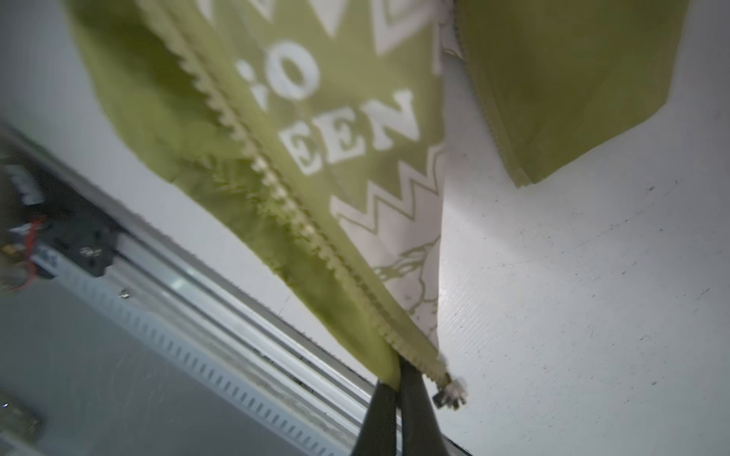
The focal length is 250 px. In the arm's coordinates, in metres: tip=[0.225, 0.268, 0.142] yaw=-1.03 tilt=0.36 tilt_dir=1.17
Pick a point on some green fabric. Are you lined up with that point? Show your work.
Green fabric: at (568, 64)
Going straight down, the gripper lands at: (411, 267)
Offset right in the image ≈ 0.095 m
Offset up in the image ≈ 0.135 m
Image right, in the arm's axes = (cos(yaw), sin(yaw)) = (cos(-1.03), sin(-1.03)) = (0.515, -0.857)
Image up, in the arm's axes = (-sin(yaw), cos(yaw)) = (0.857, 0.515)
Move = offset right * image right + offset up * image up = 0.095 * (0.515, -0.857) + 0.135 * (0.857, 0.515) = (0.165, -0.012) m
Target = tip + move = (0.225, 0.268) + (0.165, -0.012) = (0.390, 0.256) m
Length of the move = sqrt(0.165^2 + (-0.012)^2) = 0.165 m
Lined up (within 0.02 m)? 0.165 >= 0.02, so no
